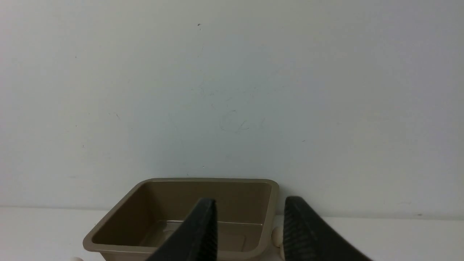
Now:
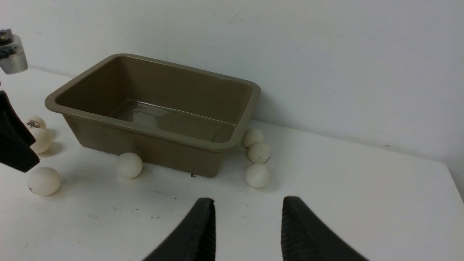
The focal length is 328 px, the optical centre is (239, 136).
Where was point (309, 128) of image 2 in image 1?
[336, 212]
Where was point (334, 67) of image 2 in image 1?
[342, 151]
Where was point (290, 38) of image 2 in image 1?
[294, 135]
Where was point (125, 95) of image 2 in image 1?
[154, 216]
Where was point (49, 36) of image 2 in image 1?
[82, 177]
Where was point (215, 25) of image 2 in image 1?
[225, 137]
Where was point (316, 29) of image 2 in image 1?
[315, 122]
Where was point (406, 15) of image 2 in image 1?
[392, 93]
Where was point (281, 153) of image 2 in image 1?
hidden
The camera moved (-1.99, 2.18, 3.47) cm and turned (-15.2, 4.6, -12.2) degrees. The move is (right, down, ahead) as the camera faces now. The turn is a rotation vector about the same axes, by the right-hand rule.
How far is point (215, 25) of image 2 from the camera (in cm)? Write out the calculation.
Same point in image 1: (225, 137)
Lens distortion: small
With the camera's turn undone = (225, 137) rotated by (15.2, -4.6, 12.2) degrees = (207, 42)
Parallax in y = 42 − 25 = 17 px
Pixels from centre = 42 − 136 = -94 px
Depth = (focal length × move down − pixels from centre × move ahead) / parallax = (328 × 2.18 − (-94) × 3.47) / 17 = (715.04 − (-326.18)) / 17 = 1041.22 / 17 = 61.2 cm
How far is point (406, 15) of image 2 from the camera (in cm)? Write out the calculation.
Same point in image 1: (392, 93)
Lens distortion: small
With the camera's turn undone = (392, 93) rotated by (15.2, -4.6, 12.2) degrees = (384, 36)
Parallax in x = 384 − 406 = -22 px
Pixels from centre = 384 − 239 = 145 px
Depth = (focal length × move right − pixels from centre × move ahead) / parallax = (328 × (-1.99) − 145 × 3.47) / (-22) = (-652.72 − 503.15) / (-22) = -1155.87 / (-22) = 52.5 cm
